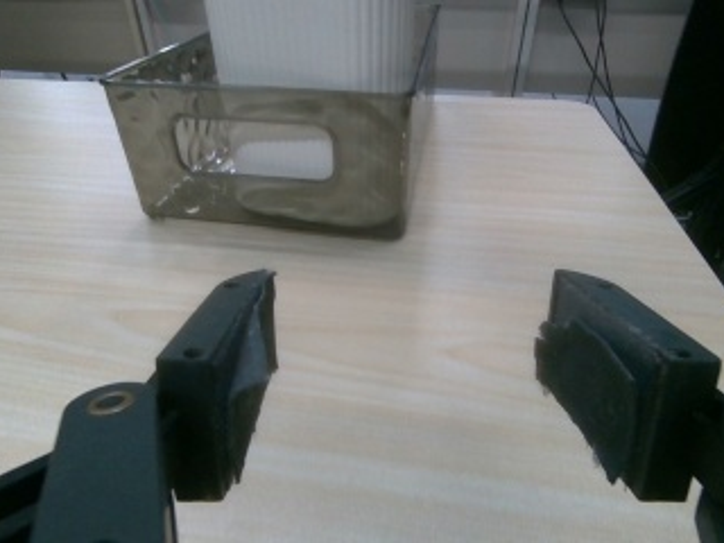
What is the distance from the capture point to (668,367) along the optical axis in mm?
66

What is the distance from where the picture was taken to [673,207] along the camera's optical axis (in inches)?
47.06

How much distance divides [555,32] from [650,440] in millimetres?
1617

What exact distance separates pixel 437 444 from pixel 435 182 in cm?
19.5

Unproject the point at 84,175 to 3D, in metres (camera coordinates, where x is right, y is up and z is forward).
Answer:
(-0.189, 0.066, 0.335)

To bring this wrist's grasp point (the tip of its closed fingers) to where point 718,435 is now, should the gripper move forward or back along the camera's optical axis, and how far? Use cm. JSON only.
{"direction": "back", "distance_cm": 4.8}

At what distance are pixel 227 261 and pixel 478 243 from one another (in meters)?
0.132

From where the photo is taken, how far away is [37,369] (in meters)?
0.194

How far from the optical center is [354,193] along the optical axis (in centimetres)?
25.7

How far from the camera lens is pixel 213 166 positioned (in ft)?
0.874

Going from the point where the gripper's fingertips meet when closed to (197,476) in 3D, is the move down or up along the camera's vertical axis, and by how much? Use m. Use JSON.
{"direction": "down", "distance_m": 0.023}

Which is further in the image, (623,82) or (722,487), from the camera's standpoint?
(623,82)

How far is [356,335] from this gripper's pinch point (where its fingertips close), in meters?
0.098

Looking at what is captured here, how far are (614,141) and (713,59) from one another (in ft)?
3.125

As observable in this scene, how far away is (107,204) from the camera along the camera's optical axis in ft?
0.985

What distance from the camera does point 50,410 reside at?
17.8 centimetres

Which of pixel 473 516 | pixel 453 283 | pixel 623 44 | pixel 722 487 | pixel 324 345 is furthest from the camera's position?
pixel 623 44

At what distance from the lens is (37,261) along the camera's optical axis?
25.3cm

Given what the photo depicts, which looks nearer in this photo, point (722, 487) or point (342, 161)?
point (722, 487)

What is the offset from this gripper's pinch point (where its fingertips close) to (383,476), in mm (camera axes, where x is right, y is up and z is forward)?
(-3, -59, 44)

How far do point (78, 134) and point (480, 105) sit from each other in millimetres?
342

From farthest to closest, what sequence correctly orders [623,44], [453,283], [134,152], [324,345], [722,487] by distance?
[623,44] > [134,152] > [453,283] > [324,345] > [722,487]

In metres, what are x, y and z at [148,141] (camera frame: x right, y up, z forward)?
(-0.113, 0.069, 0.261)

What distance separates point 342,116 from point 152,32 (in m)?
1.678

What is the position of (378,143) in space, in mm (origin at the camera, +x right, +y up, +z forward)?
(8, 62, 237)

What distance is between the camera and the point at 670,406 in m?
0.068

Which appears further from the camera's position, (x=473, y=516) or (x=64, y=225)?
(x=64, y=225)
